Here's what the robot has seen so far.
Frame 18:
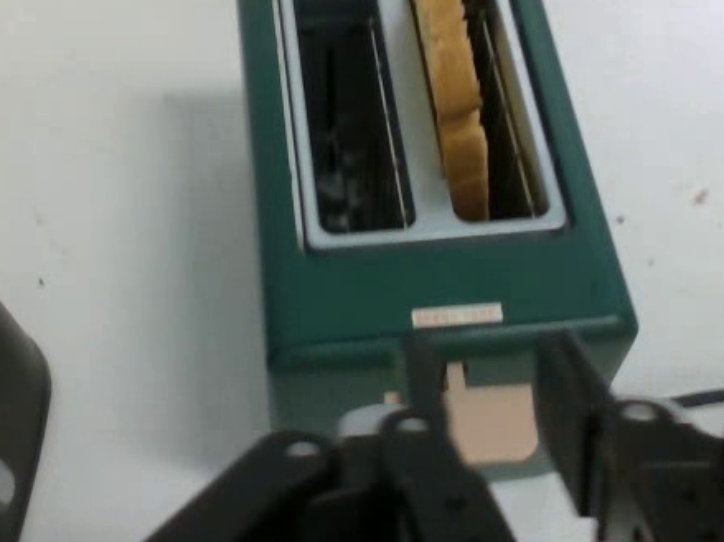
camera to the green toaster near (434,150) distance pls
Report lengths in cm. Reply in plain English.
36.8cm, roughly.
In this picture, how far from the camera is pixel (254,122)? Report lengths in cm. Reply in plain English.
It's 37.7cm away.
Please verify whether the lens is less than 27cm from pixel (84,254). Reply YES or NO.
NO
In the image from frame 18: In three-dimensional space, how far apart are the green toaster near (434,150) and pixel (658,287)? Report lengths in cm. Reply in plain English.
Around 20.5cm.
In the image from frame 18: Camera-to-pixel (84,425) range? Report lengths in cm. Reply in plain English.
47.7cm from the camera.
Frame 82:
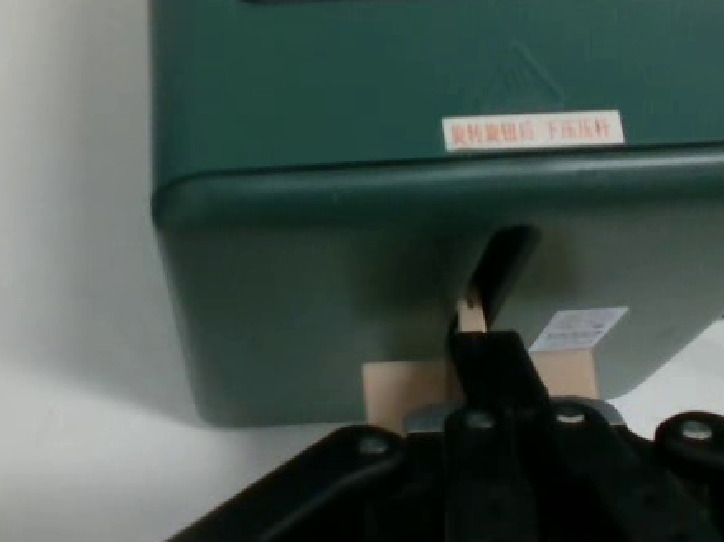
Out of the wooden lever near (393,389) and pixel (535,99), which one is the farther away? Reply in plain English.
My answer is the wooden lever near (393,389).
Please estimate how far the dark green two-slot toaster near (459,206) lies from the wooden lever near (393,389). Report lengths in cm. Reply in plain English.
About 7.5cm, straight-line.
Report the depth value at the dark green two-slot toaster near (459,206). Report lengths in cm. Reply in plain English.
Depth: 16.7cm.
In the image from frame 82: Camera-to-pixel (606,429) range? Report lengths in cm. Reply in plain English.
14.5cm or so.
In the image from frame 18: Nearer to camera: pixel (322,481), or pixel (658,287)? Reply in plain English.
Looks like pixel (322,481).
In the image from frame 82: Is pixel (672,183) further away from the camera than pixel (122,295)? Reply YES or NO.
NO
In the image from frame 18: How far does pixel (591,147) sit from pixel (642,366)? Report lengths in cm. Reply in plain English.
approx 13.7cm
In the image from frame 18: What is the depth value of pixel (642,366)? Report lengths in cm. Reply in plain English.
I'd say 49.8cm.
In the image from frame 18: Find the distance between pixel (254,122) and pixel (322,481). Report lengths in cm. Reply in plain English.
That's roughly 25.7cm.
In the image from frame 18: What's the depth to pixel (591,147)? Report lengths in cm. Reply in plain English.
Estimated at 56.9cm.
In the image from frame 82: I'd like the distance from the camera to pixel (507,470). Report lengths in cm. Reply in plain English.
Roughly 13.0cm.
